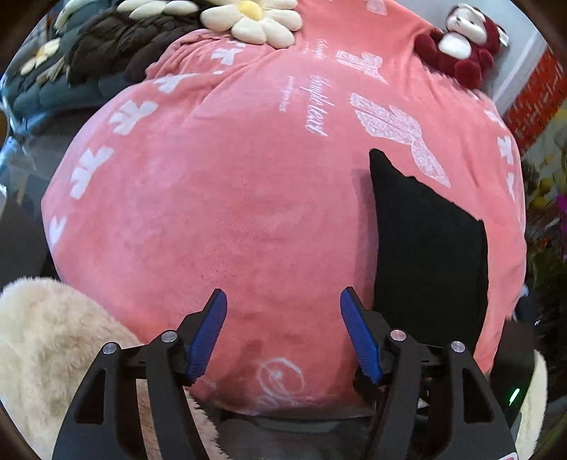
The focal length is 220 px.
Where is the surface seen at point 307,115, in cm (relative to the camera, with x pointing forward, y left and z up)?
(31.9, -3.7, 20.0)

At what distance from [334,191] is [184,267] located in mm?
189

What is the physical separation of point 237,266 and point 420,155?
1.288ft

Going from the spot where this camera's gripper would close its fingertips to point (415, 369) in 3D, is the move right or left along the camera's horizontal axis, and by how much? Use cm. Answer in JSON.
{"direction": "right", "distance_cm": 4.4}

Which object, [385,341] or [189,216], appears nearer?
[385,341]

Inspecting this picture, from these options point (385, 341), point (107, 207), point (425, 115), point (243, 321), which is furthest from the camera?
point (425, 115)

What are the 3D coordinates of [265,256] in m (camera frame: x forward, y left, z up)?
(0.213, 0.019, -0.018)

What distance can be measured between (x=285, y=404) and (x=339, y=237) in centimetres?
18.6

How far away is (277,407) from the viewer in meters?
0.169

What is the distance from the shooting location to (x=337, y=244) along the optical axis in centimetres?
23.2

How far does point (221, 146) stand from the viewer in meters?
0.269

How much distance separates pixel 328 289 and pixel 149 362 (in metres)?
0.178

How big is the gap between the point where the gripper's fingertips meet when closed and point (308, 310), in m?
0.079

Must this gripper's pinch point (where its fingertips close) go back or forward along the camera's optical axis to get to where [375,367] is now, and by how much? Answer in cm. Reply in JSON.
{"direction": "back", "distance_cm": 6.7}

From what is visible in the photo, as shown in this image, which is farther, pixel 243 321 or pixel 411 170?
pixel 411 170

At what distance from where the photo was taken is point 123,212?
0.708 feet

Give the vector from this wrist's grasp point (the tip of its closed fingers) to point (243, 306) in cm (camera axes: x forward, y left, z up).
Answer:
(6.0, 3.7, -2.8)

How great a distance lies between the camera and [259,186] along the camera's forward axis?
24.5 centimetres

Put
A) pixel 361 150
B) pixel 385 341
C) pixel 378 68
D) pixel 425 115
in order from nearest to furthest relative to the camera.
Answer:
pixel 385 341 → pixel 361 150 → pixel 425 115 → pixel 378 68

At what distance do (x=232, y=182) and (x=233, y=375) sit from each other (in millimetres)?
204

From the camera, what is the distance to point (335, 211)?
0.247 metres

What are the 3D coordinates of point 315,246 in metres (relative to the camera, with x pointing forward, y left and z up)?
(0.226, -0.032, -0.009)

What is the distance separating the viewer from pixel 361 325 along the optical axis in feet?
0.279

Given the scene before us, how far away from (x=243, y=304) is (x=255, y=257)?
0.155ft

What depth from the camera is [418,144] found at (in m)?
0.373

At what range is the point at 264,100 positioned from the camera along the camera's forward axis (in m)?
0.337

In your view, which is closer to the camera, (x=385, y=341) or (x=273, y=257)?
(x=385, y=341)
